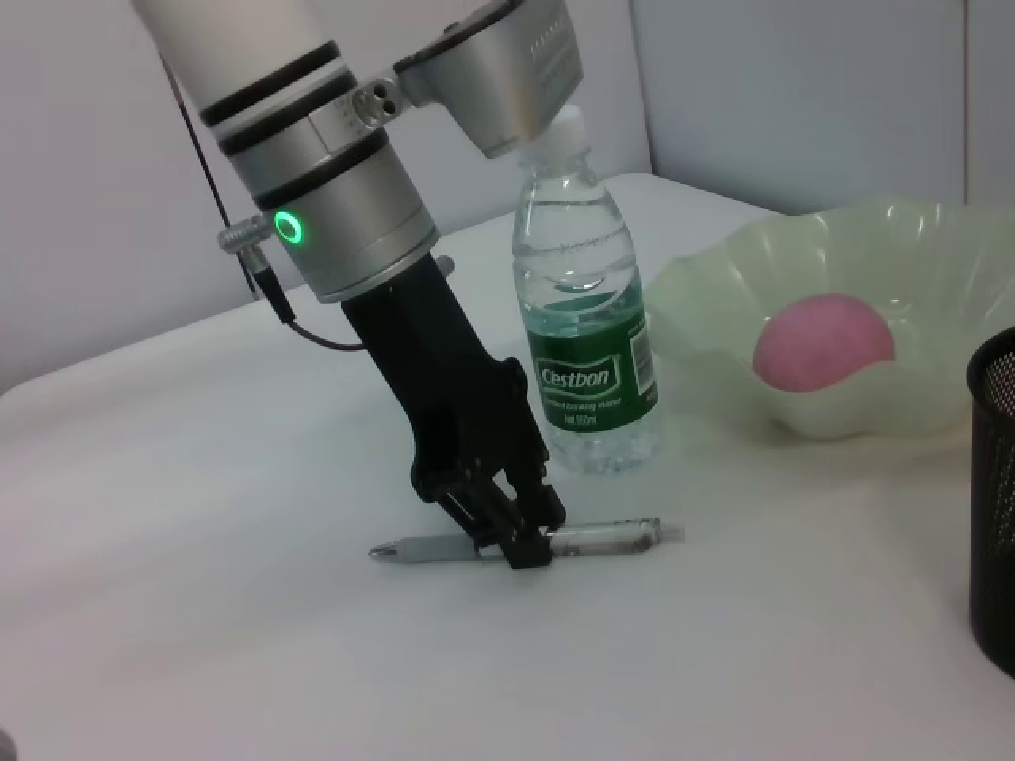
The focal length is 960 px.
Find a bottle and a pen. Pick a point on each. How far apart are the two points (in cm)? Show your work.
Bottle: pixel (576, 268), depth ~ 44.1 cm
Pen: pixel (625, 538), depth ~ 43.6 cm
Difference across the image ~ 12.5 cm
Depth difference = 44.1 - 43.6 = 0.5 cm
Total distance = sqrt(difference across the image**2 + depth difference**2) = sqrt(12.5**2 + 0.5**2) = 12.5 cm
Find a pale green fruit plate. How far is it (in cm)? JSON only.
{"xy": [931, 265], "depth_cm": 55.0}
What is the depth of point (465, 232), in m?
0.893
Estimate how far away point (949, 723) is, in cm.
32.2
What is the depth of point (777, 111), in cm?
74.2
